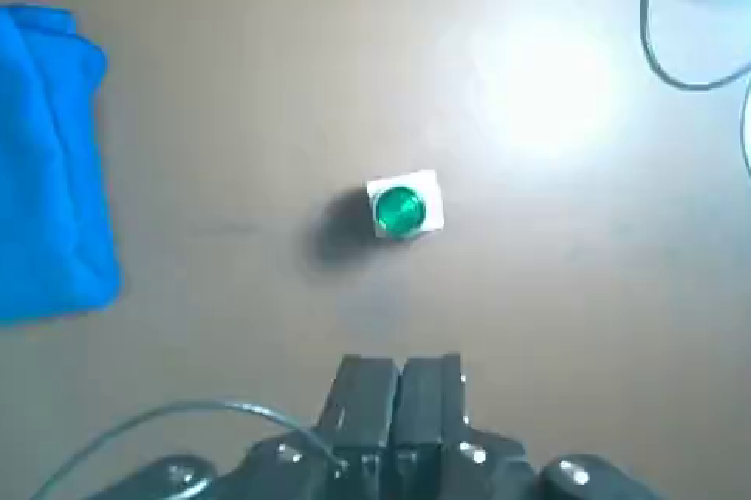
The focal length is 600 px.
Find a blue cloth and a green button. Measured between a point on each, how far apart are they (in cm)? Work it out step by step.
Blue cloth: pixel (8, 163), depth ≈ 32.8 cm
Green button: pixel (400, 211), depth ≈ 28.1 cm
Gap across the image ≈ 22.2 cm
Depth gap = 32.8 − 28.1 = 4.7 cm
Straight-line distance = √(gap across the image² + depth gap²) = √(22.2² + 4.7²) = 22.7 cm
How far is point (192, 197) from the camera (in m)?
0.360
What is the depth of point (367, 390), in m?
0.123
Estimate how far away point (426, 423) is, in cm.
11.3
